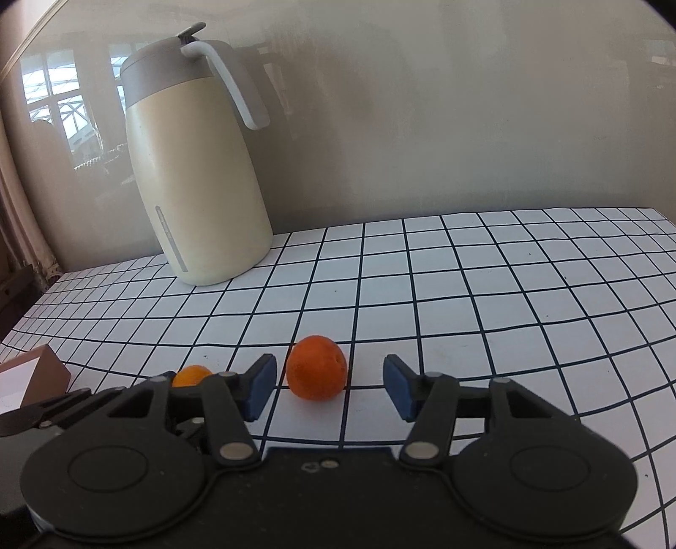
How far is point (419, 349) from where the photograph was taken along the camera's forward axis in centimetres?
20.2

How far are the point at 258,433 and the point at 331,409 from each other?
4.7cm

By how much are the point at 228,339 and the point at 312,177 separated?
0.229 meters

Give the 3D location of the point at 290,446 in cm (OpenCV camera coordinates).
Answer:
(-2.3, 9.0, 16.1)

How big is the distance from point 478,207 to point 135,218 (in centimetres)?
52.5

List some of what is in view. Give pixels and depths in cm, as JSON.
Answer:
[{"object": "darker orange", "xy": [316, 368], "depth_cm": 16.9}]

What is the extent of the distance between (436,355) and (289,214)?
0.936ft

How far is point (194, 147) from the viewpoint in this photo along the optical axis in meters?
0.254

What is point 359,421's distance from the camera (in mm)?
168

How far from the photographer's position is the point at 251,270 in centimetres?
33.6

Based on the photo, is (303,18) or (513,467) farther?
(303,18)

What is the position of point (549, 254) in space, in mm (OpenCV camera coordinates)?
(210, -31, 250)

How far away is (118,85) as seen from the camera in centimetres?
31.8

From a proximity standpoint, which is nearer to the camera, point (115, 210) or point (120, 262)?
point (115, 210)

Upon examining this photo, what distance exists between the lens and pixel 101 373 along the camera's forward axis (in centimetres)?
23.8

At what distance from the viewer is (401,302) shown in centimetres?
24.5

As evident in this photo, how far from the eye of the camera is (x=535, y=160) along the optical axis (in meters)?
0.313

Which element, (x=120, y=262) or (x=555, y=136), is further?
(x=120, y=262)
